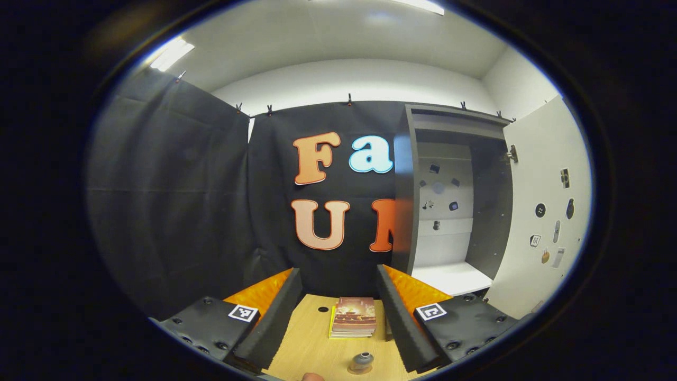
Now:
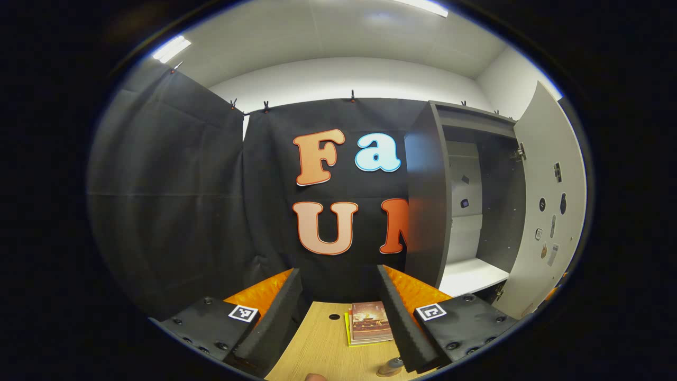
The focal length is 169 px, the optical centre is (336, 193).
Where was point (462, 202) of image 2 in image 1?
[451, 205]
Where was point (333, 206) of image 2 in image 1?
[327, 204]
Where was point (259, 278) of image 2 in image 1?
[258, 270]
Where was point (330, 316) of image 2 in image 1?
[319, 309]
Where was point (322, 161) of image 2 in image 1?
[319, 162]
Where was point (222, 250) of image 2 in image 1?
[225, 241]
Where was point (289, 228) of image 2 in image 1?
[287, 223]
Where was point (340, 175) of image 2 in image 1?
[334, 175]
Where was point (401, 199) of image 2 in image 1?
[390, 200]
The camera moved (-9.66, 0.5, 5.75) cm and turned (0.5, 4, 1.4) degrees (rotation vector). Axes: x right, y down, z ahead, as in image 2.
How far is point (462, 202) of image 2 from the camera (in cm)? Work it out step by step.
Match in image 1: (451, 205)
Lens distortion: too large to triangulate
Depth by eye ~ 59.6 cm
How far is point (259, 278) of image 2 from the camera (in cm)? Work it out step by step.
Match in image 1: (258, 270)
Lens distortion: too large to triangulate
Depth by eye ~ 82.2 cm
